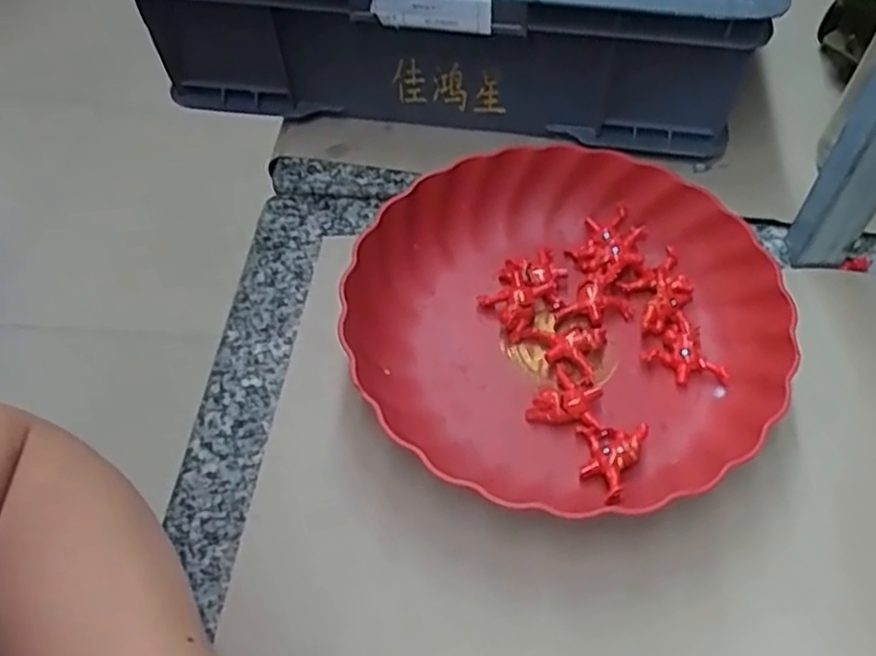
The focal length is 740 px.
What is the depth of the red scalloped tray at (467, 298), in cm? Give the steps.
Edge pixels: (337, 329), (797, 329)
True size ≈ 26.9 cm
Size in the image = 797 - 337 = 460 px
Distance from the camera = focal length · true size / size in the image = 740 · 26.9 / 460 = 43.3 cm
